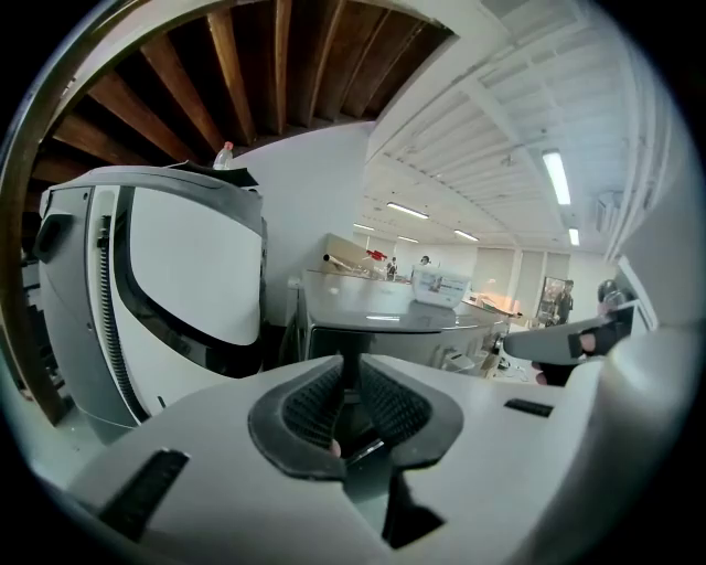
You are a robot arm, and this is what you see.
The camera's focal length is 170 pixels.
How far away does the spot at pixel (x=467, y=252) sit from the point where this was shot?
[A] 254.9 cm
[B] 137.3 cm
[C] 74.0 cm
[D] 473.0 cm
D
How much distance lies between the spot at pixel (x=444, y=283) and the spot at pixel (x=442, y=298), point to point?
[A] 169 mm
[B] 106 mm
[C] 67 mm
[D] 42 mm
D
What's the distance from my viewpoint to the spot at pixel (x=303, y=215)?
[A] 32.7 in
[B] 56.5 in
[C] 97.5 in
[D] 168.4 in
B
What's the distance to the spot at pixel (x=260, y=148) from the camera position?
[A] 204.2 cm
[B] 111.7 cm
B
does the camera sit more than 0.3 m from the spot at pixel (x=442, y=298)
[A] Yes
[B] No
A
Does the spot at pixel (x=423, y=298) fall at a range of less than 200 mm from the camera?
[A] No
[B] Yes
A
